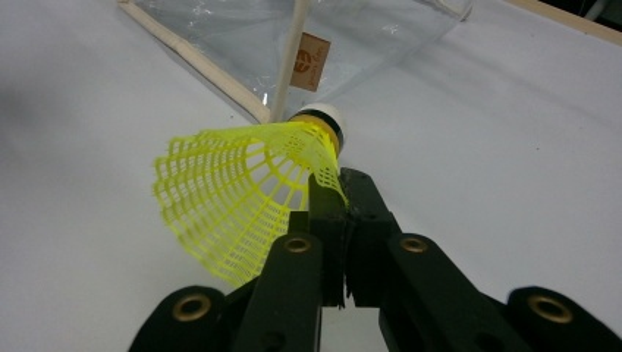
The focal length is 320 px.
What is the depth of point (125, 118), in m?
0.20
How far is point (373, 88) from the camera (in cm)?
23.5
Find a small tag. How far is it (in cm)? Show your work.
Location: (314, 47)
Opposite edges: (302, 87), (317, 38)
Span in the image = √((317 − 302)² + (87 − 38)²) = 51 px
Actual span ≈ 2.9 cm
Distance from the camera = focal length × actual span ÷ span in the image = 320 × 2.9 ÷ 51 = 18.2 cm
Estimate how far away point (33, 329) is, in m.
0.13
